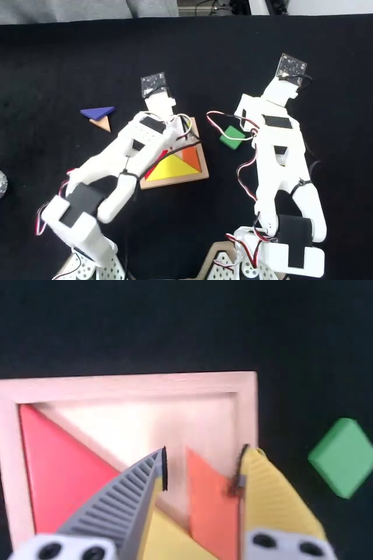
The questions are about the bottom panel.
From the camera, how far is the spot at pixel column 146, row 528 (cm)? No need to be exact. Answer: 10 cm
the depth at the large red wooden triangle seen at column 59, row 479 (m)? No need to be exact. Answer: 0.12 m
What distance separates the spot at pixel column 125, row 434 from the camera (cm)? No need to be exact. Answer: 13 cm
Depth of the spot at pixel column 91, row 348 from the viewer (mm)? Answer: 123 mm
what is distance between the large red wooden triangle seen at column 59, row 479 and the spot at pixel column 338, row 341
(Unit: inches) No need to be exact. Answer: 7 in
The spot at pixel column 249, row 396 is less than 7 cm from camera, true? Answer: no
